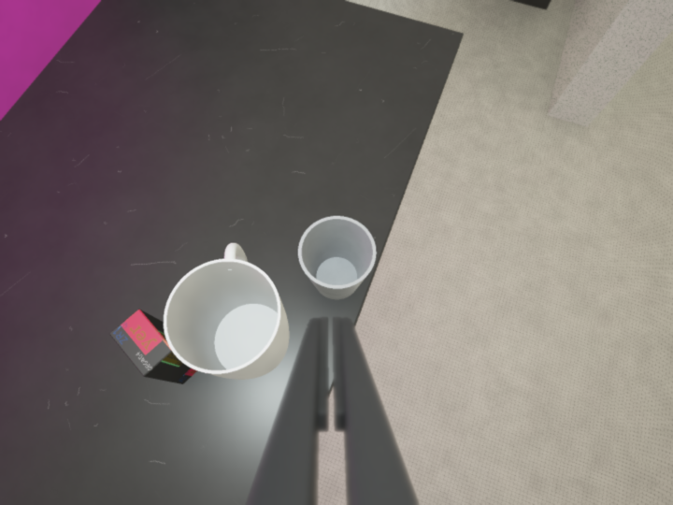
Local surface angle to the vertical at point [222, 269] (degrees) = 0
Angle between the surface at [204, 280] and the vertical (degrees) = 0
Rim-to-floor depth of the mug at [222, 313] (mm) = 122
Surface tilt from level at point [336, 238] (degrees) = 82
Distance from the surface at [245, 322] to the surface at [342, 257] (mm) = 130
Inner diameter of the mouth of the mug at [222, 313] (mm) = 89
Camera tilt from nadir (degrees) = 21
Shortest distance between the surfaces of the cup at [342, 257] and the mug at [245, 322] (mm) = 33
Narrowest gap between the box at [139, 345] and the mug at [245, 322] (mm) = 6
